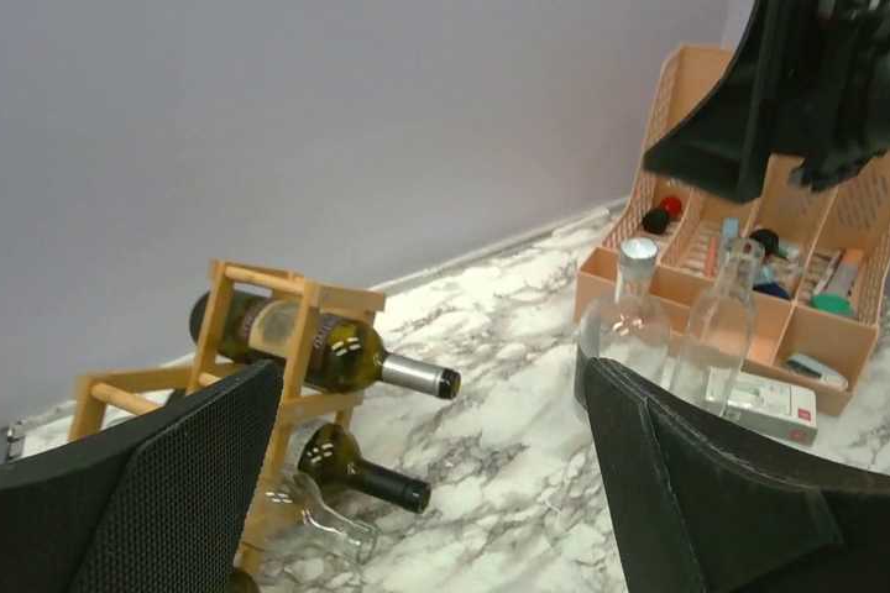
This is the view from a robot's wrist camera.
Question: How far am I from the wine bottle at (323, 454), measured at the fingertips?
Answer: About 0.392 m from the wine bottle at (323, 454).

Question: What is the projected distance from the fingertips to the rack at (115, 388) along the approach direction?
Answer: Still 0.132 m.

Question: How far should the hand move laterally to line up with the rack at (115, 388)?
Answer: About 0.253 m left, I think.

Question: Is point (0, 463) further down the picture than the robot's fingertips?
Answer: Yes.

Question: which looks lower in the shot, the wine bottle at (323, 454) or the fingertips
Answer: In the shot, the wine bottle at (323, 454) appears lower than the fingertips.

